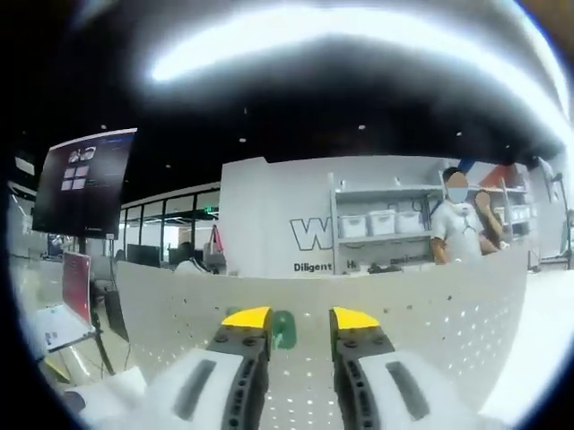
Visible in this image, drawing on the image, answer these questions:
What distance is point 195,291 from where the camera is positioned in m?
0.190

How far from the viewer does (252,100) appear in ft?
6.124

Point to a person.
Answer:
(456, 228)

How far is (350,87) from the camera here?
5.570 feet

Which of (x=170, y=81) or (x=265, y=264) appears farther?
(x=265, y=264)

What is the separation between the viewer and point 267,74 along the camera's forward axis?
1.531m

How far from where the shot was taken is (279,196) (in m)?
2.858

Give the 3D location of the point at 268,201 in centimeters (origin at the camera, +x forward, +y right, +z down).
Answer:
(285.8, -45.2, -28.7)

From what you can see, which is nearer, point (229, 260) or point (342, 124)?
point (342, 124)

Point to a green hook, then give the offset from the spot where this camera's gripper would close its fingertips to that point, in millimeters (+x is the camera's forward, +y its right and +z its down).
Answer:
(282, 328), offset (41, -27, 54)

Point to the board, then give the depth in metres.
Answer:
[430,313], 0.145 metres

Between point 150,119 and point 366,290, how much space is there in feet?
9.628

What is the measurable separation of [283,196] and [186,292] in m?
2.697

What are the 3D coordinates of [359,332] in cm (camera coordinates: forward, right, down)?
(7.3, 2.8, 5.2)

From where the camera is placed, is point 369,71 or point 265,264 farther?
point 265,264

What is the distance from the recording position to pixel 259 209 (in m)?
2.691

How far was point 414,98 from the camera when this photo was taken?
5.581ft

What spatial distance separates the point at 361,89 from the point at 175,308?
2.393 m

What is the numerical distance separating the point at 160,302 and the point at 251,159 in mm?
2952

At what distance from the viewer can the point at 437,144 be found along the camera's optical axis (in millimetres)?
2420
